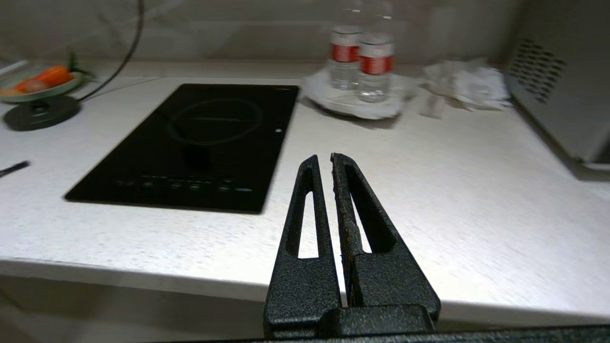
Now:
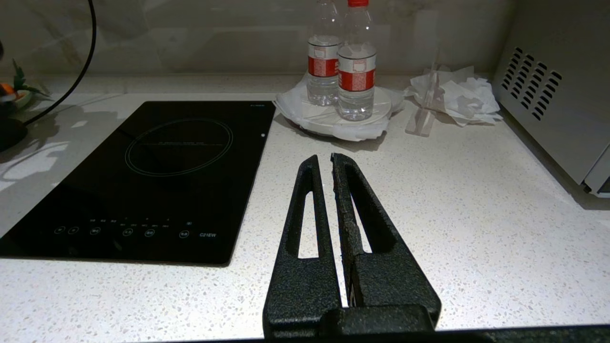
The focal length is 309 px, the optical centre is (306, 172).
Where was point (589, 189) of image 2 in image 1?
[581, 161]
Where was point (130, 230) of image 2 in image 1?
[178, 184]
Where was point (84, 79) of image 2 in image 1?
[128, 63]
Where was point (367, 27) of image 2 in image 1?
[388, 17]
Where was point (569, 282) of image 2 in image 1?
[558, 236]
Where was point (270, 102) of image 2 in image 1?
[295, 86]
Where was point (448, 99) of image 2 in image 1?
[460, 85]
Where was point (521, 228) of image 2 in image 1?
[519, 194]
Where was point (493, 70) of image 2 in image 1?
[504, 61]
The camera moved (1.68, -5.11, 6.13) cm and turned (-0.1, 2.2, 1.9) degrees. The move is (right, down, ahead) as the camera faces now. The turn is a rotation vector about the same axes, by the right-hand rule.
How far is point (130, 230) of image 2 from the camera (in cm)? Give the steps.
Same point in image 1: (178, 184)
Lens distortion: small
Without the rotation = (178, 184) rotated by (0.1, -2.2, -1.9) degrees = (164, 188)
Shift in y = 188 - 230 = -42 px
Pixels from centre = 188 - 172 = 16 px
Depth = (focal length * move down - pixels from centre * move ahead) / shift = (309 * (-5.11) - 16 * 6.13) / (-42) = (-1578.99 - 98.08) / (-42) = -1677.07 / (-42) = 39.9 cm
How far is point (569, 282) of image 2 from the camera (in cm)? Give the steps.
Same point in image 1: (558, 236)
Lens distortion: small
Without the rotation = (558, 236) rotated by (0.1, -2.2, -1.9) degrees = (541, 226)
Shift in y = 226 - 282 = -56 px
Pixels from centre = 226 - 172 = 54 px
Depth = (focal length * move down - pixels from centre * move ahead) / shift = (309 * (-5.11) - 54 * 6.13) / (-56) = (-1578.99 - 331.02) / (-56) = -1910.01 / (-56) = 34.1 cm
